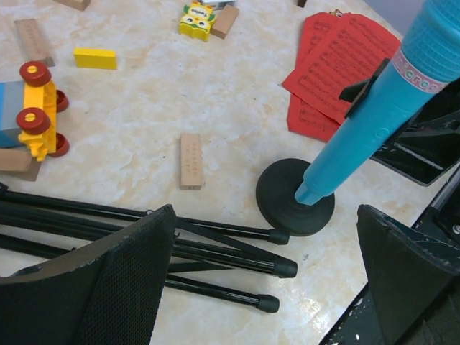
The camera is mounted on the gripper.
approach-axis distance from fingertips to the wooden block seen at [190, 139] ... 212mm
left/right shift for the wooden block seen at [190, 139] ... Left 99mm
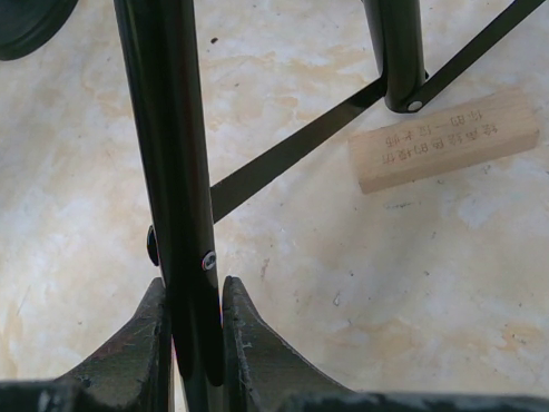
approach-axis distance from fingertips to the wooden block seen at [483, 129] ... 81mm
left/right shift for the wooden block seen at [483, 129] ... Right 118mm
